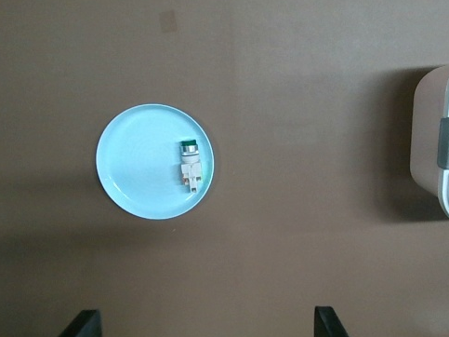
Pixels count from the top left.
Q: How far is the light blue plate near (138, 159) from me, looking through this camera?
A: 0.580 meters.
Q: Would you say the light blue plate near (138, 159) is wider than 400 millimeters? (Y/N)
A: N.
